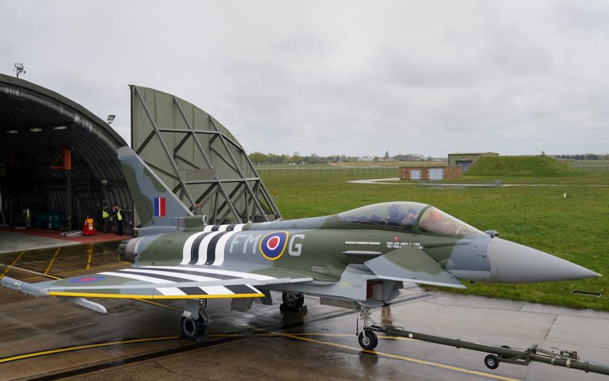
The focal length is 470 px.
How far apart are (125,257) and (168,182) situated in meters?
8.65

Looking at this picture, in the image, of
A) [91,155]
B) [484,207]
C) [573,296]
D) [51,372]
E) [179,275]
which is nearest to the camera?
[51,372]

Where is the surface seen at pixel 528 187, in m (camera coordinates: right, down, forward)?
(24.31, -0.38, 50.84)

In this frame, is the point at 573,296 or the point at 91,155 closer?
the point at 573,296

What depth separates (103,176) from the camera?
81.8 ft

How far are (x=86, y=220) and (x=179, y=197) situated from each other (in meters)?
6.91

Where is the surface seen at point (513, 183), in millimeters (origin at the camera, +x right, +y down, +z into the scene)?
(25274, -805, 56719)

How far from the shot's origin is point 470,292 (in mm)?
13859

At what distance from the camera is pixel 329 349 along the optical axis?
9547 mm

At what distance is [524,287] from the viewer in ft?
46.2

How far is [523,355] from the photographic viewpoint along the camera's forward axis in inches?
305

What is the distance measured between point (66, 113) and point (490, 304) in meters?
17.6

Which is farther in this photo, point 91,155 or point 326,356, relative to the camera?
point 91,155

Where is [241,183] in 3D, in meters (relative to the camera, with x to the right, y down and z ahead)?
(-3.05, -0.32, 22.67)

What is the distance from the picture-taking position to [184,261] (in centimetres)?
1191

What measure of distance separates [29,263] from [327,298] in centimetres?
1381

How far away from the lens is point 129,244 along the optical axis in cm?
1282

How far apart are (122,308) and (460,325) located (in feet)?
28.4

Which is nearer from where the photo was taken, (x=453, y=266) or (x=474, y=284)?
(x=453, y=266)

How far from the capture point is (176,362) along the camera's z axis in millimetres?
8891

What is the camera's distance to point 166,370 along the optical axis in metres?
8.52

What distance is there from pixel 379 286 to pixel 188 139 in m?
15.3

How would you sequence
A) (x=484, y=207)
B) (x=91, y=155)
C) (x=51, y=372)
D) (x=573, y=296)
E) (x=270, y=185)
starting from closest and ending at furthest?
(x=51, y=372) < (x=573, y=296) < (x=91, y=155) < (x=484, y=207) < (x=270, y=185)
